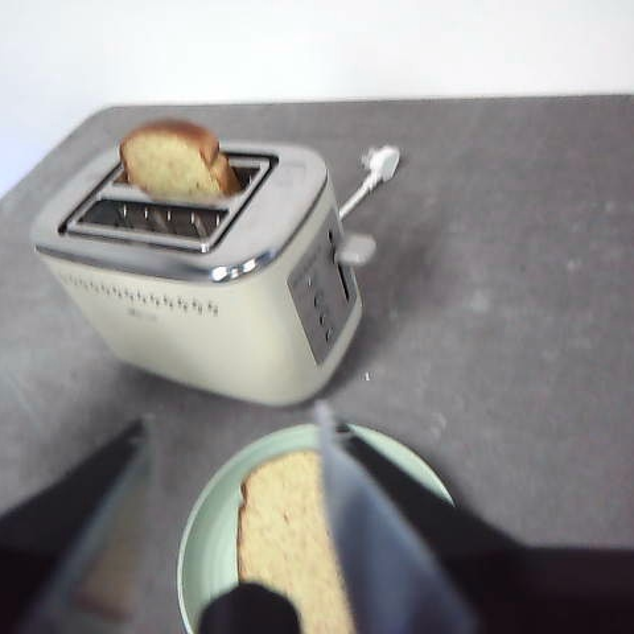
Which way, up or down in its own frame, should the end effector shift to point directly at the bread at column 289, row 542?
Down
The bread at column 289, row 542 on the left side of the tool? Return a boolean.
False
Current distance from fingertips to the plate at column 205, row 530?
0.375 meters
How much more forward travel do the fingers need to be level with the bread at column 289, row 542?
0.234 meters
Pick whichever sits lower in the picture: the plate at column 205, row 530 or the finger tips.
The plate at column 205, row 530
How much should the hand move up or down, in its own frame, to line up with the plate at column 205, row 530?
0.256 meters down
